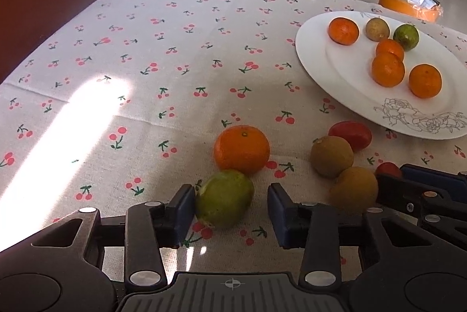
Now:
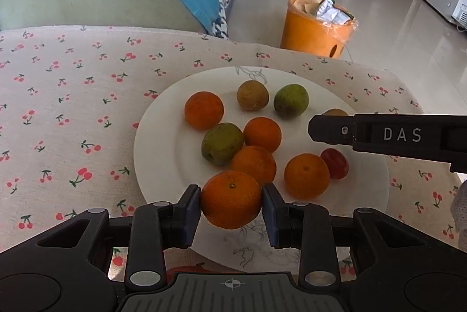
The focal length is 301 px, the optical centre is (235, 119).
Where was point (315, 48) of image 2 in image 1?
hidden
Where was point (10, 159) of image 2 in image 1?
[177, 53]
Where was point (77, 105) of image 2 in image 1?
[235, 24]
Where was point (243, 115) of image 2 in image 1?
[371, 42]
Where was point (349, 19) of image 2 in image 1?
[436, 5]
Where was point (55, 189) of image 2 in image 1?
[226, 72]
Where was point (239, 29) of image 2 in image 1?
hidden
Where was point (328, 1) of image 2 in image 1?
out of view
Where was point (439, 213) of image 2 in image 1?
out of view
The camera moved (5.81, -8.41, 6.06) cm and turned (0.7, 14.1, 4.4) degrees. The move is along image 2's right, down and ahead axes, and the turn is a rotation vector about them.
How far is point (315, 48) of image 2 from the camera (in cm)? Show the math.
Same point in image 1: hidden, so can't triangulate
Depth ≈ 74.0 cm
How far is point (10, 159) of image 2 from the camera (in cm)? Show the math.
Same point in image 1: (177, 53)
Lens distortion: too large to triangulate
Depth ≈ 18.9 cm
